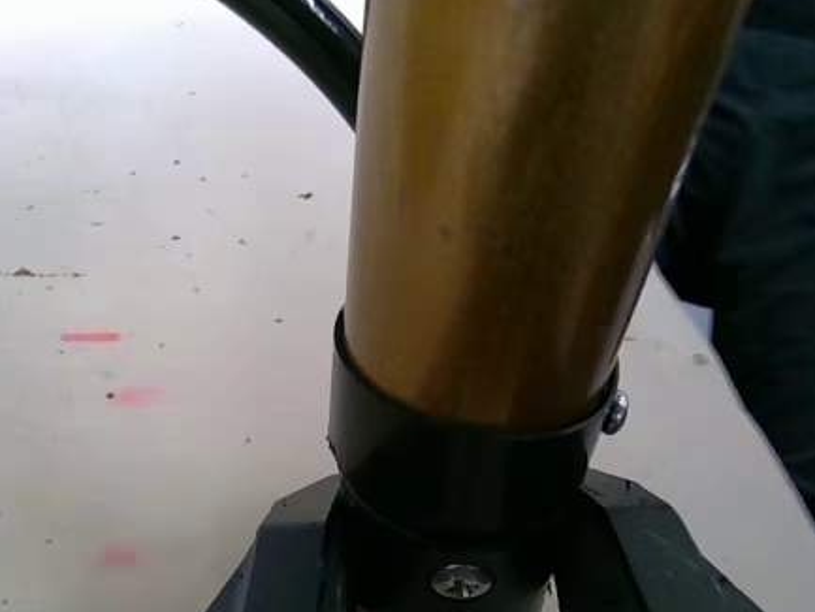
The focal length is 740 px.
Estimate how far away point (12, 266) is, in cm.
16.4
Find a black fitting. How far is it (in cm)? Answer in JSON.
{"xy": [441, 496], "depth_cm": 7.5}
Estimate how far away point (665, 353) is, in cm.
17.2
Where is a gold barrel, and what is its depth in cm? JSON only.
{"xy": [578, 110], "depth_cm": 5.4}
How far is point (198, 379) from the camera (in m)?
0.149
